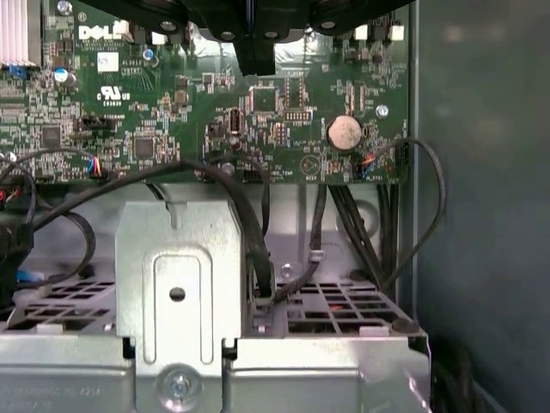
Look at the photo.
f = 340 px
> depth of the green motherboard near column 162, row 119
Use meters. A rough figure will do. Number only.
0.21
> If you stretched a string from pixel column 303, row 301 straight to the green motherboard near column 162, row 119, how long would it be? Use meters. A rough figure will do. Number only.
0.14
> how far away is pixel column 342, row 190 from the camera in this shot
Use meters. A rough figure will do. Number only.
0.22
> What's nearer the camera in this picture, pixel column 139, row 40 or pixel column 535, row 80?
pixel column 535, row 80
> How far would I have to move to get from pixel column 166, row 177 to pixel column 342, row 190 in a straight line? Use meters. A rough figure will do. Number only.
0.11
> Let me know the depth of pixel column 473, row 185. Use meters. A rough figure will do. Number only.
0.15
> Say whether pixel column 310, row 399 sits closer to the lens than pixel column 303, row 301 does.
yes
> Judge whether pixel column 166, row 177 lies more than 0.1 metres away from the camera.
yes
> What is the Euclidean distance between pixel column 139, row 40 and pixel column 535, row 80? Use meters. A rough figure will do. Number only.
0.19
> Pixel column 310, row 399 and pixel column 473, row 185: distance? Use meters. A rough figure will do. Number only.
0.11
